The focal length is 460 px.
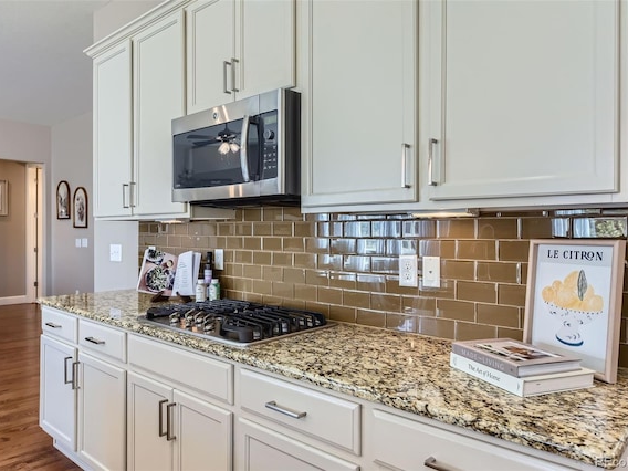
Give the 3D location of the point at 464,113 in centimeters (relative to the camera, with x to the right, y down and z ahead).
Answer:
(43, -35, 131)

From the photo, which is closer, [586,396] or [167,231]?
[586,396]

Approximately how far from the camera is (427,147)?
1387 millimetres

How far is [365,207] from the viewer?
1.56 metres

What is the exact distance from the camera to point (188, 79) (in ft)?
7.10

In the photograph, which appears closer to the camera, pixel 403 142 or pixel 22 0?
pixel 403 142

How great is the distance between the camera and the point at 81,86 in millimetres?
4958

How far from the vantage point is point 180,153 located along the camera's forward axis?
84.1 inches

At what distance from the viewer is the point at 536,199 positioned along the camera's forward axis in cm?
120

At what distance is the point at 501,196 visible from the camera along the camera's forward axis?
4.09ft

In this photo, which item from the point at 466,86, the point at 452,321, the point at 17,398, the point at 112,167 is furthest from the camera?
the point at 17,398

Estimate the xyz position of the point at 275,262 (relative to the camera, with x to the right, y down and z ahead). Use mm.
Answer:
(-183, 130, 2210)

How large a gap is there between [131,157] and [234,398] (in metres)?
1.57

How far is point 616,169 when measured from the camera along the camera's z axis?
1.07 metres

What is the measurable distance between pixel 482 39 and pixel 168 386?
62.7 inches

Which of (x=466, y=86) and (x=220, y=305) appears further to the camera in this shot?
(x=220, y=305)

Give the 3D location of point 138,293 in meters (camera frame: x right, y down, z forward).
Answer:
(-1.05, 0.35, 2.76)

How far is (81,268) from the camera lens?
660 centimetres

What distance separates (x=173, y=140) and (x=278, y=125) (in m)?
0.72

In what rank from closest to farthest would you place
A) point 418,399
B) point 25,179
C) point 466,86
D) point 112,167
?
1. point 418,399
2. point 466,86
3. point 112,167
4. point 25,179

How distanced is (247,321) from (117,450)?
95 centimetres

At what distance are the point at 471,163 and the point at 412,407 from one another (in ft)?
2.23

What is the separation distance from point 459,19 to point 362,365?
103 cm
